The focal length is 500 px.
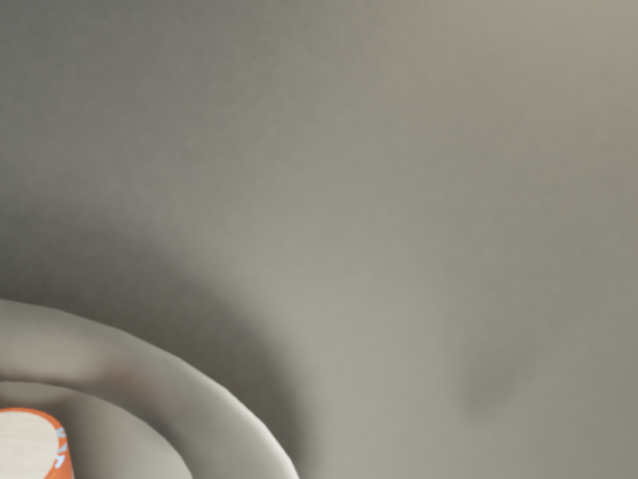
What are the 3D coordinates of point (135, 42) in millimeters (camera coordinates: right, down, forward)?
(-34, -36, 92)

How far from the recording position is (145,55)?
9.3cm

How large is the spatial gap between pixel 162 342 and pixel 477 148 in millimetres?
85

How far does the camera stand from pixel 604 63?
9.4 cm

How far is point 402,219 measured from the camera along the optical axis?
0.108m

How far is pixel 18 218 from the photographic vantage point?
4.20 inches

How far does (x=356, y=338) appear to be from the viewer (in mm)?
121

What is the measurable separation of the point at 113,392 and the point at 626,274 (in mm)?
121

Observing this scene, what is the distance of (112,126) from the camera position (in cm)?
9.8

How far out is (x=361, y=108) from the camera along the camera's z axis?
0.097 meters

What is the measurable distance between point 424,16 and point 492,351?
0.079m

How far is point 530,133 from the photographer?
10.0 centimetres

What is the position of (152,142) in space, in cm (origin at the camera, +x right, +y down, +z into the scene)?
(-3.3, -1.9, 10.0)

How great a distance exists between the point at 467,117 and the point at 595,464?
109 mm

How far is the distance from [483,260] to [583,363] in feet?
0.137

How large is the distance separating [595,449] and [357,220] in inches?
3.84

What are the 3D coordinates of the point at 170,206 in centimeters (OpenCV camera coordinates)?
(-3.1, -0.7, 10.6)

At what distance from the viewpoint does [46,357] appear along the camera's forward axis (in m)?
0.109
